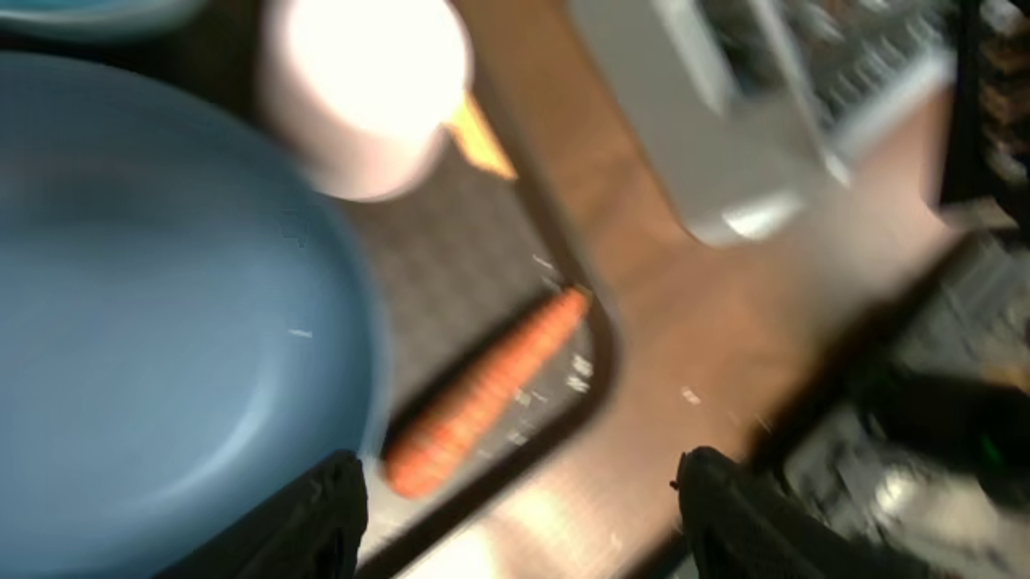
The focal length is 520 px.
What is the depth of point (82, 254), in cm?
19.8
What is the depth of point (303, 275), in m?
0.217
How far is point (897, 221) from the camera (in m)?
0.389
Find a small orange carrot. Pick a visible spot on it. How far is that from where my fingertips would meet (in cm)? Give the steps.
Where the fingertips would meet: pixel (513, 475), depth ~ 9.5 cm
Small orange carrot: pixel (430, 449), depth ~ 22.7 cm
Forward = object depth - fingertip depth = 22.7 - 9.5 = 13.2 cm
Right of the fingertips ~ -3.7 cm
Down from the fingertips ~ 3.5 cm
Distance = sqrt(forward**2 + right**2 + down**2) = sqrt(13.2**2 + (-3.7)**2 + 3.5**2) = 14.1 cm
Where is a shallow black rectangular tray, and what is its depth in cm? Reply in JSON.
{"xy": [477, 280], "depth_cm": 26.1}
